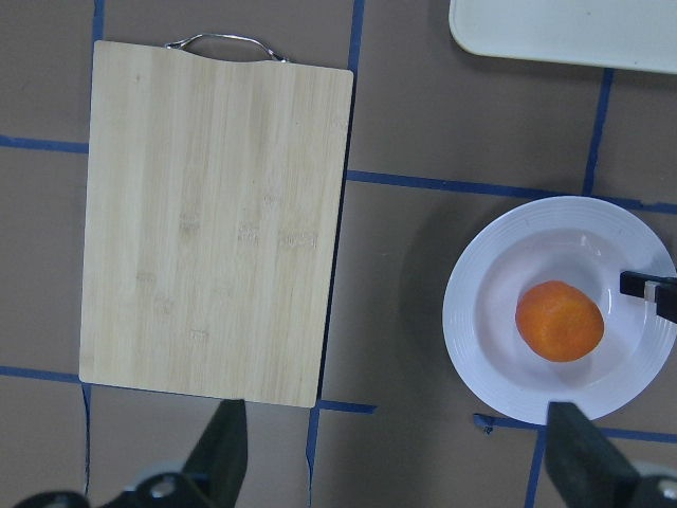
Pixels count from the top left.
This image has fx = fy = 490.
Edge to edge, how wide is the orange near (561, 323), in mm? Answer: That'd be about 77 mm.
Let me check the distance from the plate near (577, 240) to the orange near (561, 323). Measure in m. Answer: Straight line: 0.086 m.
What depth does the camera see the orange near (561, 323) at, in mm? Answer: Approximately 439 mm.
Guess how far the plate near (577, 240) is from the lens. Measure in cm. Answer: Looks like 46.9 cm.
